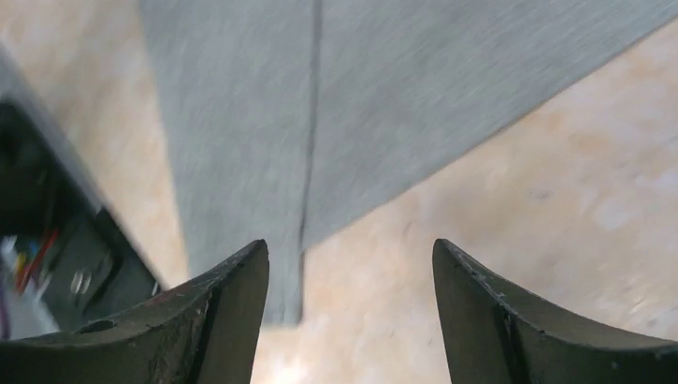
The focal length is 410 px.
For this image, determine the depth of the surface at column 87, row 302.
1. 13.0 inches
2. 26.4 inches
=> 1.
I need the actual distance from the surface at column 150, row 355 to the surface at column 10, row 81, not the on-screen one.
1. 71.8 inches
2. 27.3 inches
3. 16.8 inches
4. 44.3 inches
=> 3.
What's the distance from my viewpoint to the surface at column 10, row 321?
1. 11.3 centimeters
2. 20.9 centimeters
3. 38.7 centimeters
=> 3.
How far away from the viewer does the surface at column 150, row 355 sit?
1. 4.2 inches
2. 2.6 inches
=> 2.
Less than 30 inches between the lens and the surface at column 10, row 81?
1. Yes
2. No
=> 1.
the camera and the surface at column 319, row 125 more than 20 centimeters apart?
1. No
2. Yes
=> 2.
